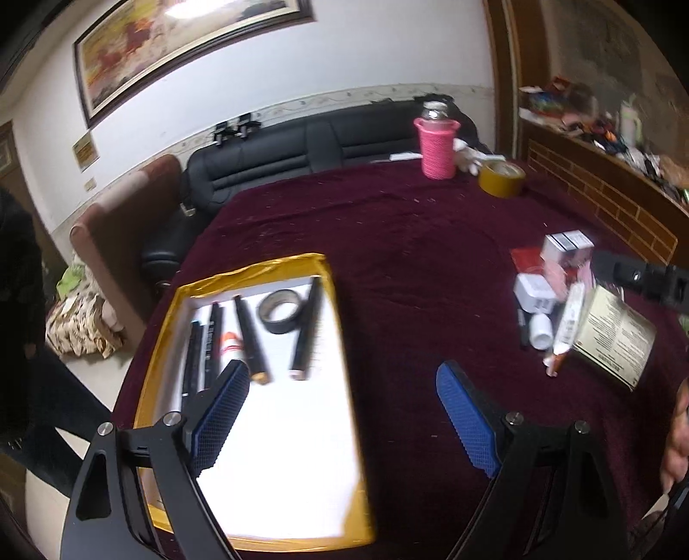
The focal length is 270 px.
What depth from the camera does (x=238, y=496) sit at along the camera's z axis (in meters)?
0.166

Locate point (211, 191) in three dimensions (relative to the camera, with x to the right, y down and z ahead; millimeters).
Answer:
(-818, -607, 1408)

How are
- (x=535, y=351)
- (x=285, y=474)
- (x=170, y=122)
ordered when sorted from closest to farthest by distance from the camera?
(x=285, y=474), (x=535, y=351), (x=170, y=122)

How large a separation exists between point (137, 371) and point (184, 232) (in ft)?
3.933

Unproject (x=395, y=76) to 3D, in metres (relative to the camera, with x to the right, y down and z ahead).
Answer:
(0.330, -1.373, 1.271)

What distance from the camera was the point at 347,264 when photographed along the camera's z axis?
38.1cm

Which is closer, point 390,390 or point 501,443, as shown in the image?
point 501,443

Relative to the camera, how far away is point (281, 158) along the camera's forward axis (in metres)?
1.360

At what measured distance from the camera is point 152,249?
1117 millimetres

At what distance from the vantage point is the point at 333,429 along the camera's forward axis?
21.0 cm

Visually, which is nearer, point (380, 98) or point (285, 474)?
point (285, 474)

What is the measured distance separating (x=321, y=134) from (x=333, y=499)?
1.561 metres

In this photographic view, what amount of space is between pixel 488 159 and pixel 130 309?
5.357 ft

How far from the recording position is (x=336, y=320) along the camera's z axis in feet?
0.820

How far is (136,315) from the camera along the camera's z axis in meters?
1.096

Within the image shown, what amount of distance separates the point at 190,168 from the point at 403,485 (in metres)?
1.807

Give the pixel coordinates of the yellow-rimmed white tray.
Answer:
[332,328]

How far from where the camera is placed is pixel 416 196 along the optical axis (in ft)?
1.657
